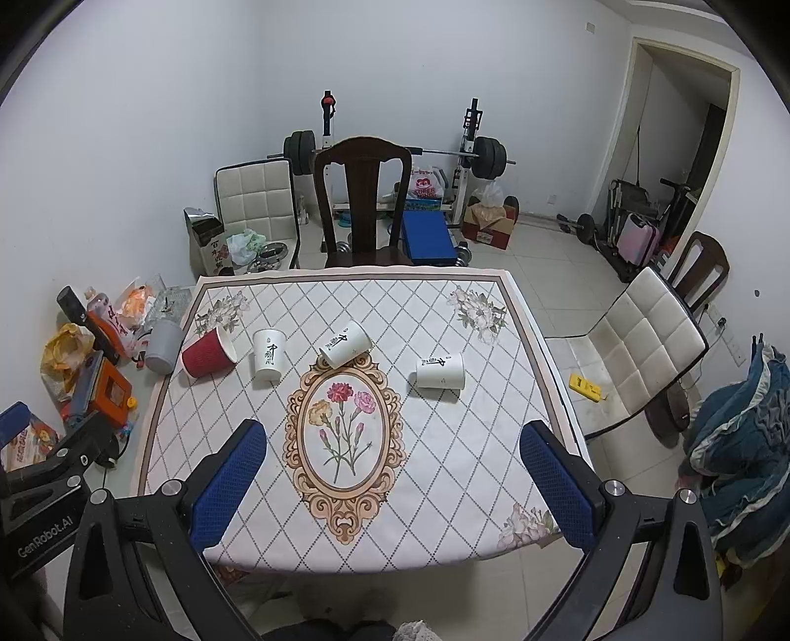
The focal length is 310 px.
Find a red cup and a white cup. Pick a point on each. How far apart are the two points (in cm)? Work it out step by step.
Red cup: at (212, 352), depth ≈ 53.4 cm
White cup: at (440, 373), depth ≈ 55.5 cm
Difference in the image plane ≈ 44.9 cm
Depth difference = 55.5 - 53.4 = 2.1 cm
Total distance = √(difference in the image plane² + depth difference²) = √(44.9² + 2.1²) = 44.9 cm
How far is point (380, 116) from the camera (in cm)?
182.3
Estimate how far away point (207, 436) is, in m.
0.489
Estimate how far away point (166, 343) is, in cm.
54.9
